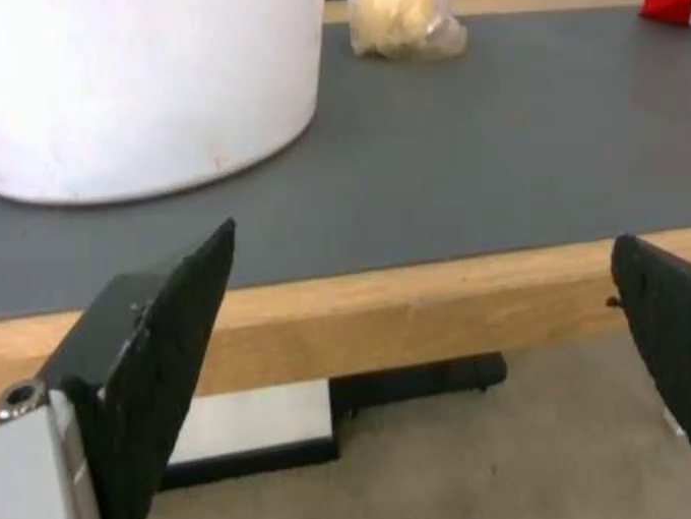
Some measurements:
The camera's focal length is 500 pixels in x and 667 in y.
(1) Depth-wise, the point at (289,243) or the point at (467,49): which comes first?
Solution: The point at (289,243).
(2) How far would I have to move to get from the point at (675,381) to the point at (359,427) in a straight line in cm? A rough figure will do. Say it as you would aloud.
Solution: One hundred fifteen centimetres.
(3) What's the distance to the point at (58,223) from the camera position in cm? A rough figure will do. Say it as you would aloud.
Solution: Twenty-four centimetres.
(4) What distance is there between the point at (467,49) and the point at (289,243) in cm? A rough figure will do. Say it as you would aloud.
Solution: Twenty-nine centimetres.
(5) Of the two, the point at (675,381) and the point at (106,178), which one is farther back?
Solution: The point at (106,178).
